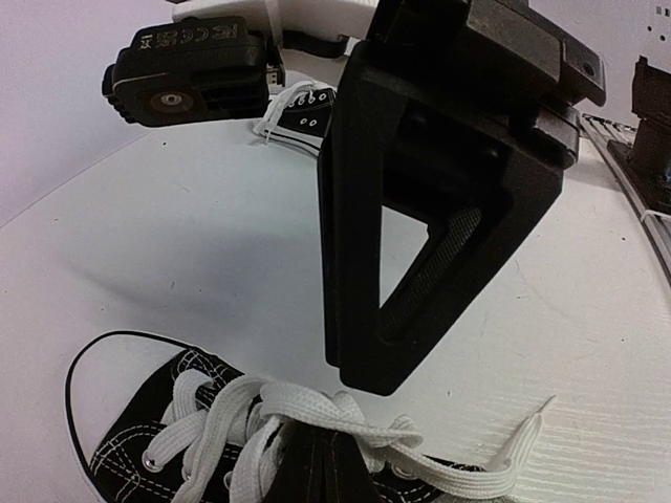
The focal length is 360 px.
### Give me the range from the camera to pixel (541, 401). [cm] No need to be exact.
15 cm.

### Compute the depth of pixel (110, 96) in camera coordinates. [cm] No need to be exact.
Maybe 10 cm.

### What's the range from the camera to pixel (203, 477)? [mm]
94 mm or so.

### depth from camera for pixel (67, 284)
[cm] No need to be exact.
Looks like 24 cm.

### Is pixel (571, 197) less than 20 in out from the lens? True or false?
True

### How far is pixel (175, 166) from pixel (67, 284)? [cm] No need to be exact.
22 cm

